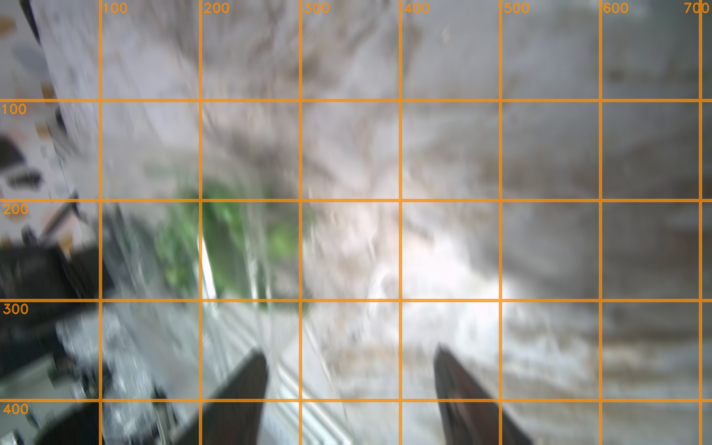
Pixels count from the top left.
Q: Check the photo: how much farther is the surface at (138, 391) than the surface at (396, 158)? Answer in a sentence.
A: The surface at (138, 391) is more remote from the camera than the surface at (396, 158) by 435 millimetres.
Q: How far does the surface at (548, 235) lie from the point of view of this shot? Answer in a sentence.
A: The surface at (548, 235) lies at roughly 99 millimetres from the camera.
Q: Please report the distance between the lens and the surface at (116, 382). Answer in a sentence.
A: The distance from the camera to the surface at (116, 382) is 558 millimetres.
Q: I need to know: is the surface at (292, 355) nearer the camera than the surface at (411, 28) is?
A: No
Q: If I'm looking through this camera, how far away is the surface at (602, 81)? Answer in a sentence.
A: The surface at (602, 81) lies at roughly 79 millimetres from the camera.
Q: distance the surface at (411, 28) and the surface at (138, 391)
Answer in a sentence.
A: The estimated distance from the surface at (138, 391) to the surface at (411, 28) is 801 millimetres.
